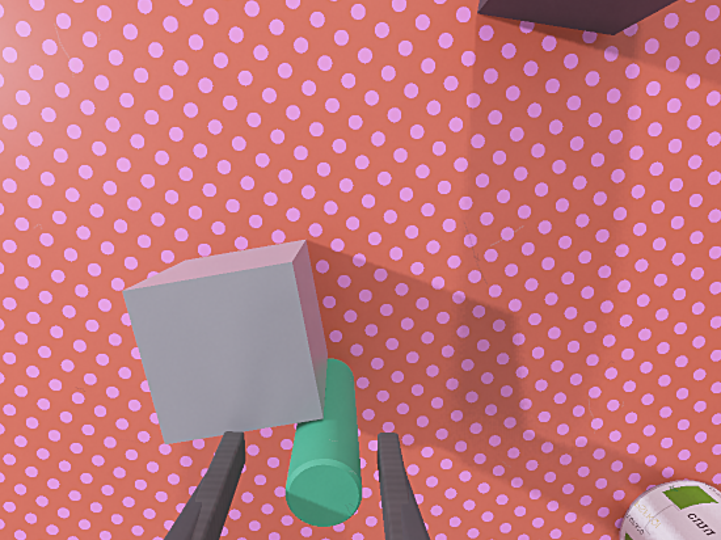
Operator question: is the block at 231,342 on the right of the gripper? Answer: no
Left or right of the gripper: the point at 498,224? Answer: right
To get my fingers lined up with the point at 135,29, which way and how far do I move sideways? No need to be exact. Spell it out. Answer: seven centimetres left
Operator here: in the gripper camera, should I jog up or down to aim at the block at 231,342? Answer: up
